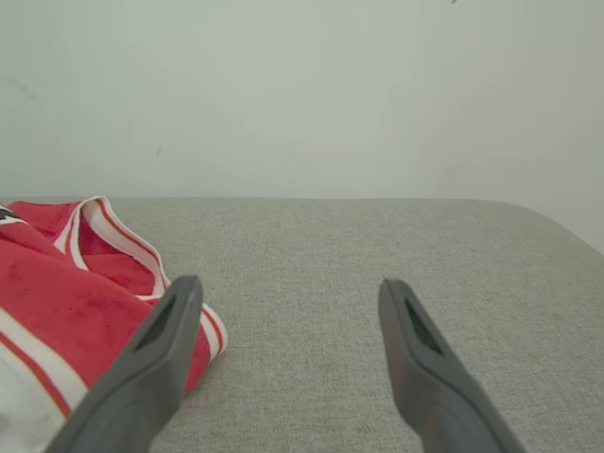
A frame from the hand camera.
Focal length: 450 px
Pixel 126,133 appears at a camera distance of 59.7 cm.
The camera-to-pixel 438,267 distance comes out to 35.5 cm.
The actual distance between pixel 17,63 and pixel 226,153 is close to 27.6 cm.
